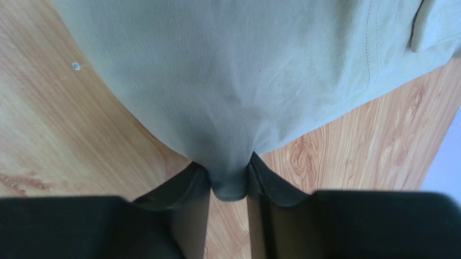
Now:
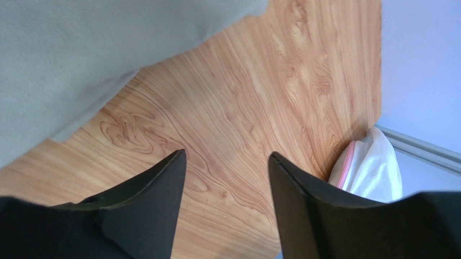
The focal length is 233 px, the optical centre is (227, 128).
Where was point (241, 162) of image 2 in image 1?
hidden
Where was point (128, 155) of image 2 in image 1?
[289, 171]
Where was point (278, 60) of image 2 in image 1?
[390, 130]
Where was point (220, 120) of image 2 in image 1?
[341, 164]
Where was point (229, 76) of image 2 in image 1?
[363, 132]
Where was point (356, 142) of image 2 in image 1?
hidden
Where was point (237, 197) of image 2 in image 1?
hidden
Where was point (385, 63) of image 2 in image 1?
[441, 154]
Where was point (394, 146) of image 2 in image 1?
hidden
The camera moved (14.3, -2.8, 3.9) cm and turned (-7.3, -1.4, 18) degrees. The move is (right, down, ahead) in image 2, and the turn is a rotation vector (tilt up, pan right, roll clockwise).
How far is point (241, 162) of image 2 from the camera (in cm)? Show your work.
Match in image 1: hidden, so can't triangulate
Estimated depth ≈ 26.4 cm
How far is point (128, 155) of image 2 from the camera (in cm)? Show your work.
Match in image 1: (289, 171)
Lens distortion: small
With the camera's turn undone = (289, 171) rotated by (7.3, 1.4, -18) degrees = (300, 120)
Disparity in x = 300 - 128 = 172 px
Pixels from centre = 300 - 227 = 73 px
Depth = (focal length · move right - pixels from centre · move ahead) / disparity = (233 · 14.3 - 73 · 3.9) / 172 = (3331.9 - 284.7) / 172 = 3047.2 / 172 = 17.7 cm
